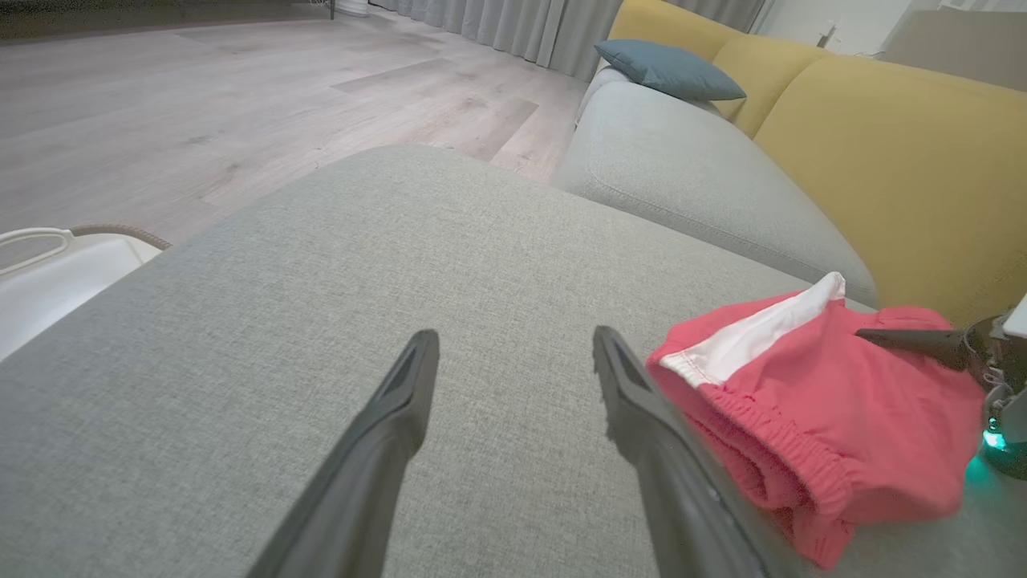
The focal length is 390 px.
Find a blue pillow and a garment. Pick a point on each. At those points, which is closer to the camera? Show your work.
Blue pillow: at (666, 67), depth ≈ 146.4 cm
Garment: at (809, 417), depth ≈ 16.7 cm
Comparison: 16.7 < 146.4
Closer: garment
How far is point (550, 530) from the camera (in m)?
0.17
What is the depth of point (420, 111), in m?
1.60
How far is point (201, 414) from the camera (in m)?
0.17
